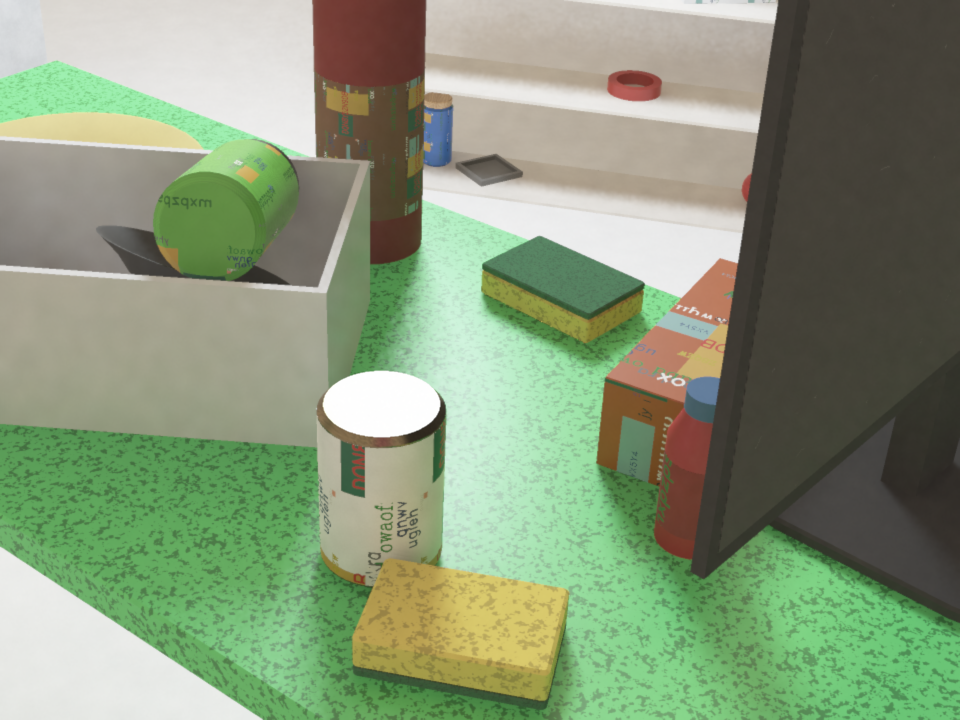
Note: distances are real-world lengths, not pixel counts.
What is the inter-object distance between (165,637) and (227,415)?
0.18 meters

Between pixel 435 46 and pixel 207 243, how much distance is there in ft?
9.52

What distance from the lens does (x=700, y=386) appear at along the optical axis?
843mm

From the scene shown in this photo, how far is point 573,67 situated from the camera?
11.941ft

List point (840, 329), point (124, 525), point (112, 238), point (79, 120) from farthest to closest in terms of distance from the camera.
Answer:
1. point (79, 120)
2. point (112, 238)
3. point (124, 525)
4. point (840, 329)

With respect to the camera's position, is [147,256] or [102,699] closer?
[147,256]

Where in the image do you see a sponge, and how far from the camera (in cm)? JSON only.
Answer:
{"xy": [462, 633], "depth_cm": 77.6}

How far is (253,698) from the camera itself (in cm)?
78.9

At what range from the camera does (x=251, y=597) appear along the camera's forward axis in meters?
0.83

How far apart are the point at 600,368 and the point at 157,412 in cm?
32.3

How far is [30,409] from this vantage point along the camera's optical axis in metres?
0.96

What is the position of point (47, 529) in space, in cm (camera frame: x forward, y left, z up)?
(88.0, 26.6, -10.4)

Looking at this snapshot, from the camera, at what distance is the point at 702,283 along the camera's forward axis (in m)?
1.03

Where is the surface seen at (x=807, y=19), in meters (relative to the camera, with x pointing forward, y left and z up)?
(0.537, -0.123, 0.128)

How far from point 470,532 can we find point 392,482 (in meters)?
0.11

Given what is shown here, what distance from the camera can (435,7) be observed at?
398.8cm

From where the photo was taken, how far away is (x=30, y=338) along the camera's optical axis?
932 millimetres

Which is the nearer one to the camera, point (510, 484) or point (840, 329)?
point (840, 329)
